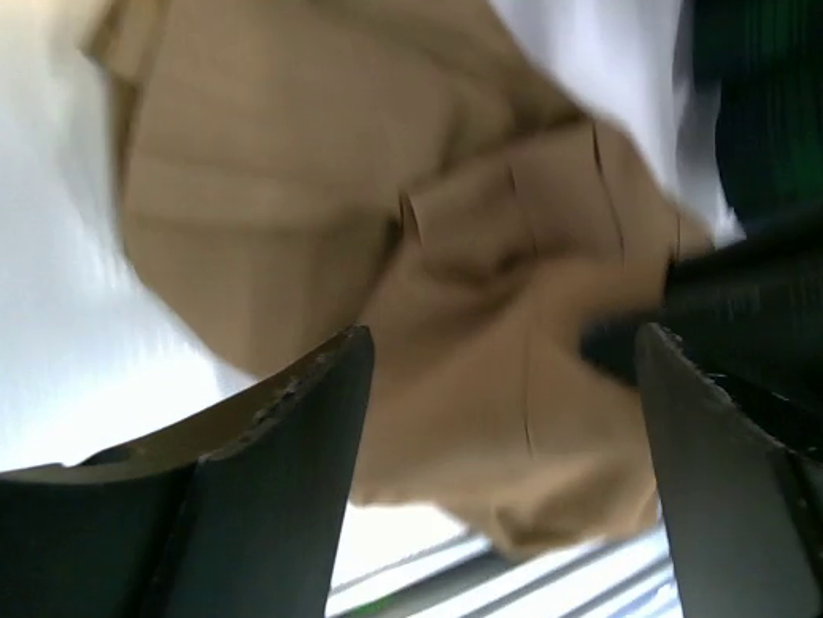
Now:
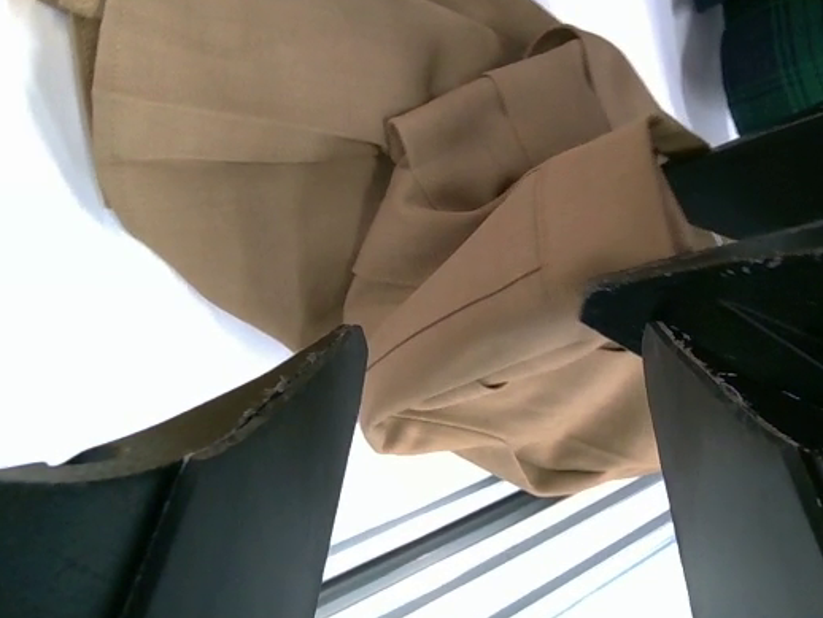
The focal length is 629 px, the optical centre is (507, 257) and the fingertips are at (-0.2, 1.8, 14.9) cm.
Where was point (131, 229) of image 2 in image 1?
[147, 282]
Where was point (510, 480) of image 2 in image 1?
[489, 537]
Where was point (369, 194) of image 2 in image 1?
[376, 262]
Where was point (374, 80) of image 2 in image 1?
[393, 153]
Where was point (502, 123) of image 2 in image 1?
[511, 200]
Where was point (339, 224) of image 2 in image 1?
[344, 289]
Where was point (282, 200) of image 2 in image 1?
[292, 263]
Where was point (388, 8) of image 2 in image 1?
[414, 85]
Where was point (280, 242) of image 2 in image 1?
[288, 303]
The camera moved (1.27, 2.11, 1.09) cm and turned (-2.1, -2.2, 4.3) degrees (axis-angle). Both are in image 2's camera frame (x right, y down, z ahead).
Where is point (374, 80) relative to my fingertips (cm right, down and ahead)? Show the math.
In image 1: (393, 153)
Lens distortion: small
Without the rotation = (393, 153) rotated by (2.1, 2.2, -4.3) degrees = (409, 138)
Shift in y = 138 - 80 = 58 px
Pixels from centre = 138 - 257 = -119 px
Depth = (focal length * move down - pixels from centre * move ahead) / shift = (629 * 2.11 - (-119) * 1.09) / 58 = (1327.19 - (-129.71)) / 58 = 1456.9 / 58 = 25.1 cm
Right of the camera = (x - centre x) * depth / focal length = (374 - 507) * 25.1 / 629 = -5.3 cm
Down from the camera = (y - centre y) * depth / focal length = (80 - 257) * 25.1 / 629 = -7.1 cm
Offset = (right, down, depth) - fingertips = (-5.3, -7.1, 25.1) - (-0.2, 1.8, 14.9) = (-5.1, -8.9, 10.2) cm
Would the fingertips close on that exact spot? no
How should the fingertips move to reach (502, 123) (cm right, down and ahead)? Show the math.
In image 1: (511, 200)
Lens distortion: small
Without the rotation = (511, 200) rotated by (2.1, 2.2, -4.3) degrees = (530, 176)
Shift in y = 176 - 123 = 53 px
Pixels from centre = 176 - 257 = -81 px
Depth = (focal length * move down - pixels from centre * move ahead) / shift = (629 * 2.11 - (-81) * 1.09) / 53 = (1327.19 - (-88.29)) / 53 = 1415.48 / 53 = 26.7 cm
Right of the camera = (x - centre x) * depth / focal length = (502 - 507) * 26.7 / 629 = -0.2 cm
Down from the camera = (y - centre y) * depth / focal length = (123 - 257) * 26.7 / 629 = -5.7 cm
Offset = (right, down, depth) - fingertips = (-0.2, -5.7, 26.7) - (-0.2, 1.8, 14.9) = (0.0, -7.5, 11.8) cm
Would the fingertips close on that exact spot? no
